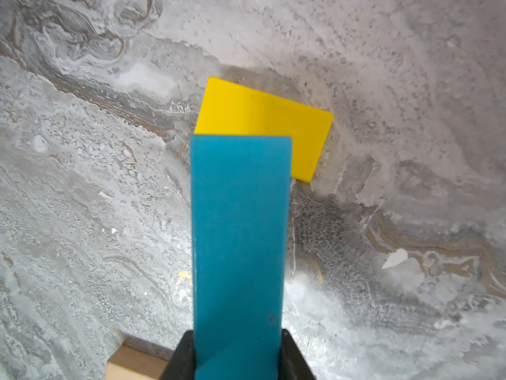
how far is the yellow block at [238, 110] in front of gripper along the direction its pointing Close to 0.058 m.
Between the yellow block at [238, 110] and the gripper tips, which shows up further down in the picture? In the picture, the gripper tips appear further down.
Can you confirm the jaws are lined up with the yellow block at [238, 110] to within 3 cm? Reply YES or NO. NO
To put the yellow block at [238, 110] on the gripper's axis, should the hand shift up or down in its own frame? Shift up.
